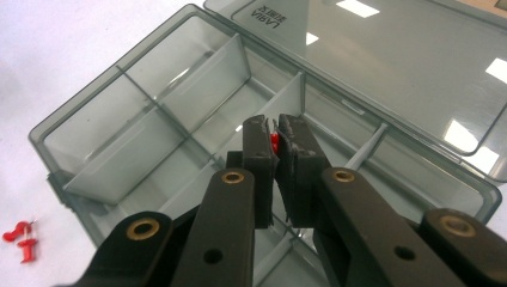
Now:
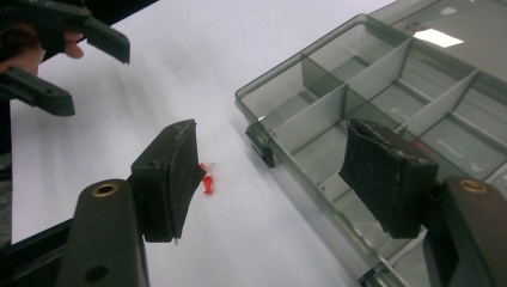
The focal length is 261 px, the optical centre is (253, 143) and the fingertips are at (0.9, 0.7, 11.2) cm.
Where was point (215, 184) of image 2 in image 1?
[41, 246]
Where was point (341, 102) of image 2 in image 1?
[169, 123]
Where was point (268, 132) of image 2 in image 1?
[62, 186]
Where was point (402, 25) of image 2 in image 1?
[249, 12]
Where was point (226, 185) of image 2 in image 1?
[56, 245]
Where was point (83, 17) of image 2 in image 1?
out of view
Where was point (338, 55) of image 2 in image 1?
[190, 53]
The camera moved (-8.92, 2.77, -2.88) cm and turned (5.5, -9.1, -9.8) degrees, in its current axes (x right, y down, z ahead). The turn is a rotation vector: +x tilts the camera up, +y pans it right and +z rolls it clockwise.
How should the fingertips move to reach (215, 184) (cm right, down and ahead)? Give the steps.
Same point in image 1: (41, 246)
Lens distortion: small
Without the rotation = (41, 246) rotated by (-5.5, 9.1, 9.8) degrees = (82, 231)
Shift in x = 82 − 215 = -133 px
Pixels from centre = 82 − 253 = -171 px
Depth = (focal length × move right − pixels from centre × move ahead) / shift = (261 × (-8.92) − (-171) × (-2.88)) / (-133) = (-2328.12 − 492.48) / (-133) = -2820.6 / (-133) = 21.2 cm
Right of the camera = (x − centre x) × depth / focal length = (215 − 253) × 21.2 / 261 = -3.1 cm
Down from the camera = (y − centre y) × depth / focal length = (184 − 143) × 21.2 / 261 = 3.3 cm
Offset = (right, down, depth) − fingertips = (-3.1, 3.3, 21.2) − (0.9, 0.7, 11.2) = (-4.0, 2.6, 10.0) cm
Would closing now pinch that exact spot? no
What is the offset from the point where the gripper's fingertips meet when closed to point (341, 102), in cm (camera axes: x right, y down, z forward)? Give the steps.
Same point in image 1: (169, 123)
Lens distortion: small
Without the rotation = (169, 123) rotated by (-5.5, 9.1, 9.8) degrees = (215, 138)
Shift in x = 215 − 341 = -126 px
Pixels from centre = 215 − 253 = -38 px
Depth = (focal length × move right − pixels from centre × move ahead) / shift = (261 × (-8.92) − (-38) × (-2.88)) / (-126) = (-2328.12 − 109.44) / (-126) = -2437.56 / (-126) = 19.3 cm
Right of the camera = (x − centre x) × depth / focal length = (341 − 253) × 19.3 / 261 = 6.5 cm
Down from the camera = (y − centre y) × depth / focal length = (102 − 143) × 19.3 / 261 = -3.0 cm
Offset = (right, down, depth) − fingertips = (6.5, -3.0, 19.3) − (0.9, 0.7, 11.2) = (5.6, -3.7, 8.1) cm
Would closing now pinch that exact spot? no
